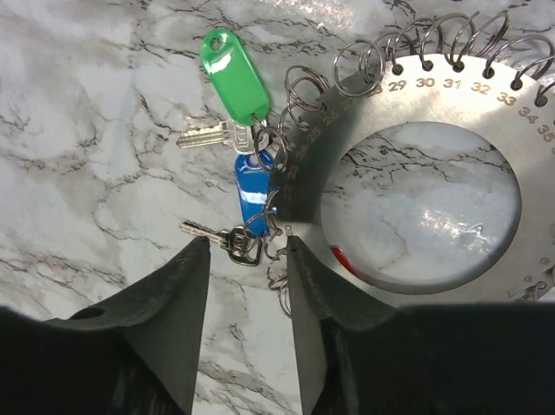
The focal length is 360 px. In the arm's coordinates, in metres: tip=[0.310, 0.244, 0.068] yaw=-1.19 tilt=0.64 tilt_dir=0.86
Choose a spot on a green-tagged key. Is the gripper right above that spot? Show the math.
Green-tagged key: at (232, 73)
Going straight down, the gripper lands at: (275, 210)
Error right in the image ≈ -0.024 m
Error up in the image ≈ 0.067 m
Image right, in the arm's axes = (cos(yaw), sin(yaw)) = (cos(-1.19), sin(-1.19)) = (0.372, -0.928)
Image up, in the arm's axes = (-sin(yaw), cos(yaw)) = (0.928, 0.372)
Move = error right * image right + error up * image up = -0.024 * (0.372, -0.928) + 0.067 * (0.928, 0.372) = (0.053, 0.047) m
New position = tip + move = (0.310, 0.244) + (0.053, 0.047) = (0.363, 0.291) m
Distance to move = sqrt(0.053^2 + 0.047^2) = 0.071 m
Lined up (within 0.02 m)? 0.071 >= 0.02, so no
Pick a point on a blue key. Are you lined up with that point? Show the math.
Blue key: at (252, 179)
Going straight down, the gripper lands at: (275, 210)
Error right in the image ≈ -0.015 m
Error up in the image ≈ 0.014 m
Image right, in the arm's axes = (cos(yaw), sin(yaw)) = (cos(-1.19), sin(-1.19)) = (0.372, -0.928)
Image up, in the arm's axes = (-sin(yaw), cos(yaw)) = (0.928, 0.372)
Move = error right * image right + error up * image up = -0.015 * (0.372, -0.928) + 0.014 * (0.928, 0.372) = (0.007, 0.019) m
New position = tip + move = (0.310, 0.244) + (0.007, 0.019) = (0.317, 0.263) m
Distance to move = sqrt(0.007^2 + 0.019^2) = 0.02025 m
Lined up (within 0.02 m)? 0.02025 >= 0.02, so no
